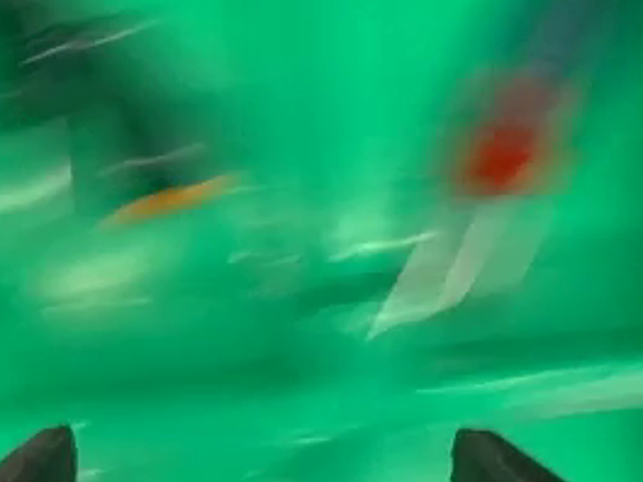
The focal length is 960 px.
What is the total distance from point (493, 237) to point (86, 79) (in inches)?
5.49

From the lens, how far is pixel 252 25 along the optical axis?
304mm

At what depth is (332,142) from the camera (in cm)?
30.8

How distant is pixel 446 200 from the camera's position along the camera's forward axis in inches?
12.40

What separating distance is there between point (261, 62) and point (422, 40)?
0.171 ft

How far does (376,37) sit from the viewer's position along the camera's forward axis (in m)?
0.309

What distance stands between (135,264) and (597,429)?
16.4 centimetres

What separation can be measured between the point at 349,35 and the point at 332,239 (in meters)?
0.065

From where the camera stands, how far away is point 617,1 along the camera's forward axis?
0.320 metres

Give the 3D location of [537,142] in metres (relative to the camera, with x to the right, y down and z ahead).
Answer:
(0.070, -0.032, 0.319)

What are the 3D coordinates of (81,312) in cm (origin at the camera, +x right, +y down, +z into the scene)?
(-7.6, 2.3, 29.8)

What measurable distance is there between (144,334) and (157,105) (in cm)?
7.2

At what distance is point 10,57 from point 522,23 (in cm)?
16.3

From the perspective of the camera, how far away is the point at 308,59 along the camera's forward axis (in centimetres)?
30.6

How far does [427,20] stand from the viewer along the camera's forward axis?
1.025 ft

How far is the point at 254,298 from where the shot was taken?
304 mm

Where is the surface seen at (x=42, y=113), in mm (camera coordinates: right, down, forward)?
(-87, -39, 295)

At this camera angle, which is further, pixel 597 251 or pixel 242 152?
pixel 597 251

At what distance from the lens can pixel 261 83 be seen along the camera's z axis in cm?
30.4
